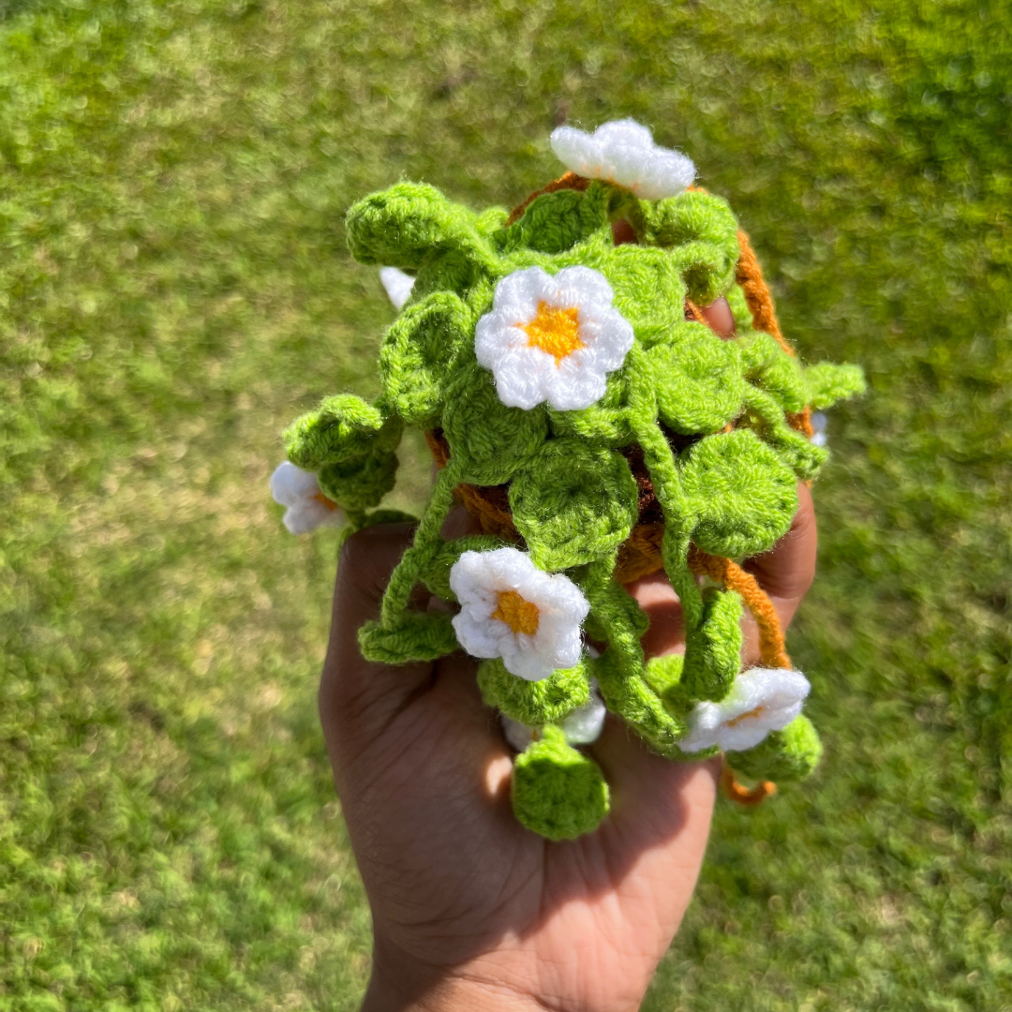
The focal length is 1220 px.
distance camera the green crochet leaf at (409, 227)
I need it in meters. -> Estimated at 0.290 meters.
